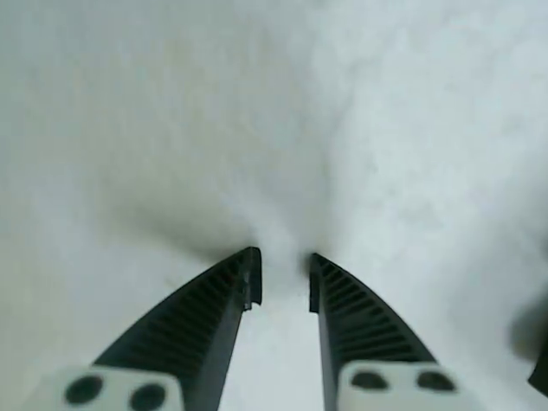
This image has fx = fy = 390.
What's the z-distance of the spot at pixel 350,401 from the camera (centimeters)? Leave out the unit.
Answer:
7.1
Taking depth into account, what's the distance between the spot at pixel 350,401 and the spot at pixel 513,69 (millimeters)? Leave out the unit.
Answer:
104
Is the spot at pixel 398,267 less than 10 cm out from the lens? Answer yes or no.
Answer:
no
